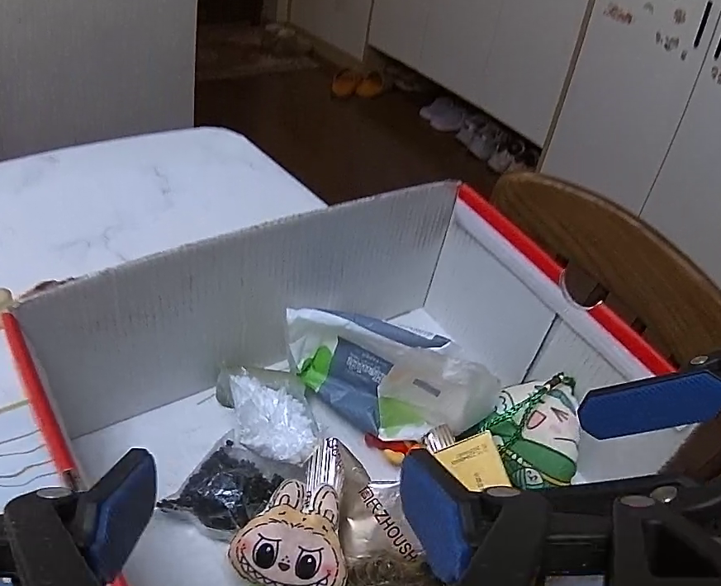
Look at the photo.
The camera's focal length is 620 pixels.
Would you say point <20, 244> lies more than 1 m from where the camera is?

No

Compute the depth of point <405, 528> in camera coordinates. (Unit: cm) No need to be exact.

About 28 cm from the camera.

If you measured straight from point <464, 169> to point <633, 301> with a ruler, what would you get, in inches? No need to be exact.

Best guess: 69 in.

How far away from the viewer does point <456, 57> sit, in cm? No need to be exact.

Looks like 223 cm.

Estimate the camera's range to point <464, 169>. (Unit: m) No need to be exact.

The depth is 2.26 m.

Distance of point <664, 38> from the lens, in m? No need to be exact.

Point <664, 38> sits about 1.55 m away.

